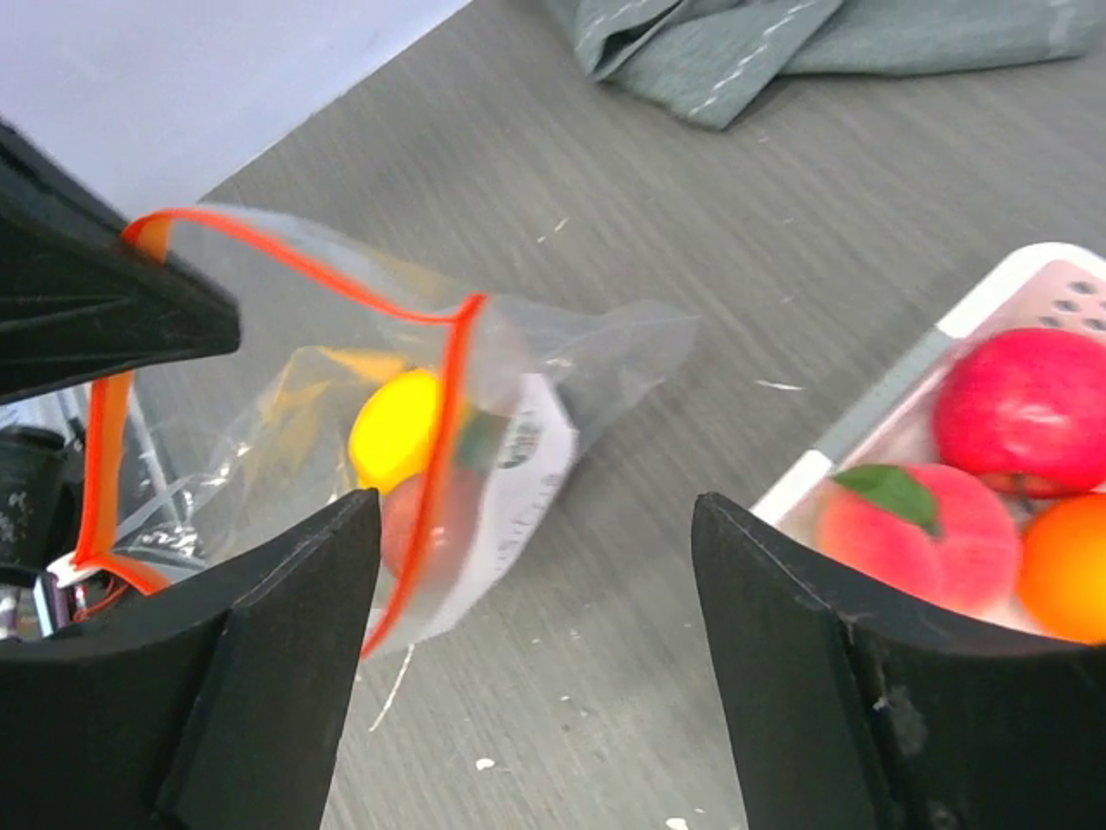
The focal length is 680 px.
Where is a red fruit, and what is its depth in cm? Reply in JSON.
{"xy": [1020, 414], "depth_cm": 28.7}
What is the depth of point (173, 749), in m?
0.068
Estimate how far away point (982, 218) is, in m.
0.393
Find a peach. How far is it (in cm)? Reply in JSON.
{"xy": [958, 562], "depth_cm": 28.3}
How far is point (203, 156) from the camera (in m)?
0.598
